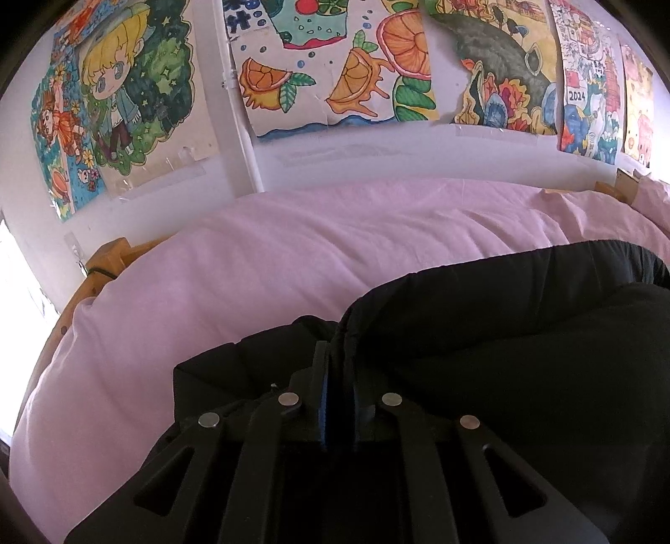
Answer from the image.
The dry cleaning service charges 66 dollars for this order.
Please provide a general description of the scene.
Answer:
A black gripper is positioned at a puffy black garment lying on a bed with pink bedding and a wooden frame. Several colourful illustrations are attached to the pale wall behind the bed, and bright light enters from the left.
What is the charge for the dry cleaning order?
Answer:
The charge for the order is 66 dollars.
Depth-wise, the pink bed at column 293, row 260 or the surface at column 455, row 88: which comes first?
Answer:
The pink bed at column 293, row 260.
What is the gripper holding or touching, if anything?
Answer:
A puffy black garment.
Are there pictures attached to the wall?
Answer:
Yes, there are.
